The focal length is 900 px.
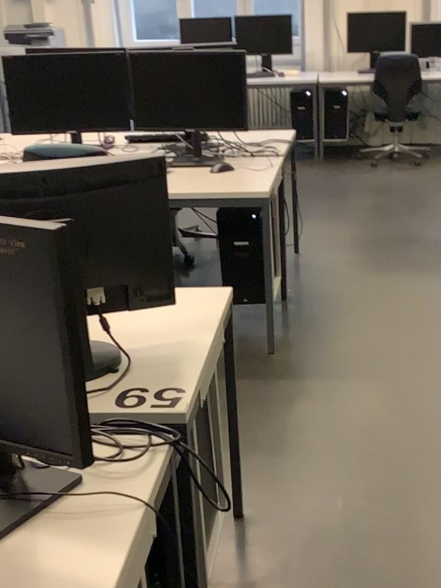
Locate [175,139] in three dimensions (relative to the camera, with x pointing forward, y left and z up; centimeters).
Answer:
(436, 21, 73)

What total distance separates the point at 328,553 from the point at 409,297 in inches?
90.2

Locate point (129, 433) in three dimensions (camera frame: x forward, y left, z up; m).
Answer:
(1.72, 0.17, -0.27)

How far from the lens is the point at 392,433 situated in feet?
10.4

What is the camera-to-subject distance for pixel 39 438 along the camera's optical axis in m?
1.35

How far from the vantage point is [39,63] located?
4.35m

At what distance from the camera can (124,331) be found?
219 cm

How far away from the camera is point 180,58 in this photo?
4.30 meters

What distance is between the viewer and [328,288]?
4788 millimetres

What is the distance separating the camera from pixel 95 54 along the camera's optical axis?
14.3ft

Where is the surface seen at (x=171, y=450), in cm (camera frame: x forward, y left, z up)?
(177, 10, -31)

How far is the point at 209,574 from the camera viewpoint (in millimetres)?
2473

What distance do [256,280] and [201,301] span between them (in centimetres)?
175

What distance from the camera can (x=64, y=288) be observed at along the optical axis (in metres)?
1.28
